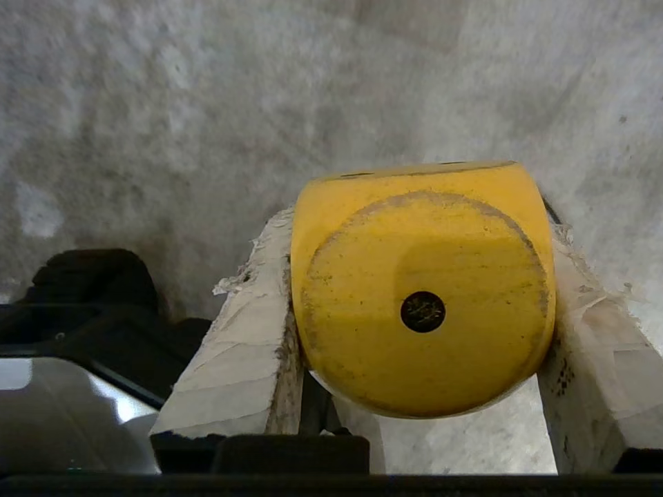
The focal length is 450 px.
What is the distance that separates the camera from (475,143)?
0.448m

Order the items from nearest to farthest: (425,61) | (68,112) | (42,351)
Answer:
1. (42,351)
2. (425,61)
3. (68,112)

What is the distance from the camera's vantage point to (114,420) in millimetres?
309

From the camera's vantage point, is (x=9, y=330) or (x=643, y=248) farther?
(x=643, y=248)

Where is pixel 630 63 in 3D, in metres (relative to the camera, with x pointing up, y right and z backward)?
(0.180, 0.291, -0.403)

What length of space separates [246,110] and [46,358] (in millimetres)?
291

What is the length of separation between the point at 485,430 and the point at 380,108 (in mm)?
424

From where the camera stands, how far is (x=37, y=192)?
21.20 inches

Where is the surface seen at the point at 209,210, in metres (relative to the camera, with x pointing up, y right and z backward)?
(0.043, -0.135, -0.515)

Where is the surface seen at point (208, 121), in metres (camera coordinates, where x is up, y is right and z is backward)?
(0.134, -0.128, -0.483)

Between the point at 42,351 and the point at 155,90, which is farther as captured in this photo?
the point at 155,90

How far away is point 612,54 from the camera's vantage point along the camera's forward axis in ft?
1.323

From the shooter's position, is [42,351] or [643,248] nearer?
[42,351]

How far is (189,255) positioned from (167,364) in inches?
8.57

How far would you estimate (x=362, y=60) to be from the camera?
17.35 inches

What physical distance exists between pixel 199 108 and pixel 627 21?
0.431m

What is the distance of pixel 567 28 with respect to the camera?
40.3 centimetres

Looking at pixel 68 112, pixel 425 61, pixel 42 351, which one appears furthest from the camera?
pixel 68 112

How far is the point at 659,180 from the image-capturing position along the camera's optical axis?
0.432 metres

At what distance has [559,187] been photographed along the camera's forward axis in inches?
17.66

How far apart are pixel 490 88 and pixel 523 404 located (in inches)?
15.24

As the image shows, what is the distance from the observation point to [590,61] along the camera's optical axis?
1.338 feet

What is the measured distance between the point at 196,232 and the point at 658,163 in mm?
506
